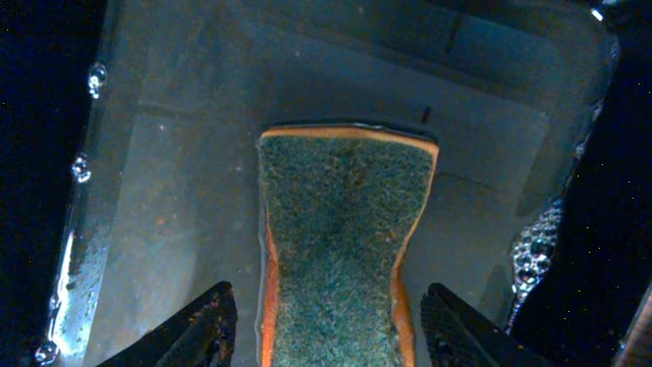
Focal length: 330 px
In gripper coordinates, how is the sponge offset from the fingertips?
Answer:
6 mm to the right, 33 mm up and 15 mm forward
